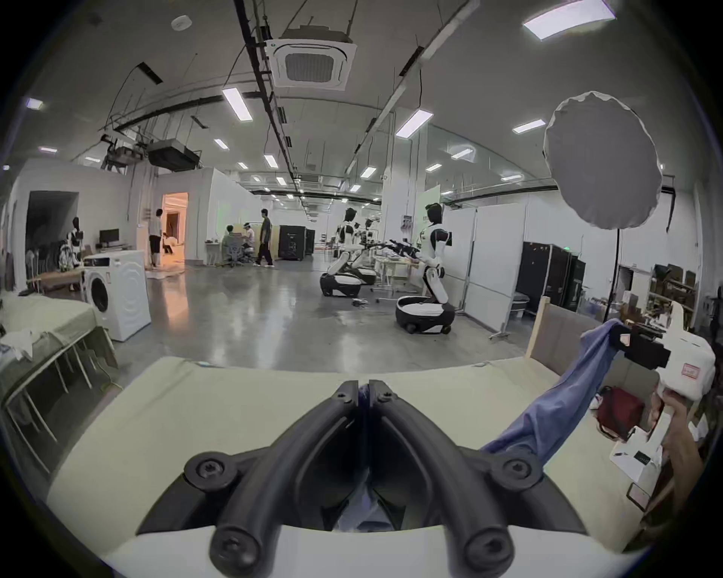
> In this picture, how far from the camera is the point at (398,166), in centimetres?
526.3 centimetres
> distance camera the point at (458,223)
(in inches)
135.0 inches
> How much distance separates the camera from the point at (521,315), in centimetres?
341.4 centimetres
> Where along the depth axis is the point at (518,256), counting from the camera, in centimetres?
216.7 centimetres
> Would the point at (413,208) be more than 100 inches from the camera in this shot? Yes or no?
Yes
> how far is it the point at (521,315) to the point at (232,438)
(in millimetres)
4581 millimetres
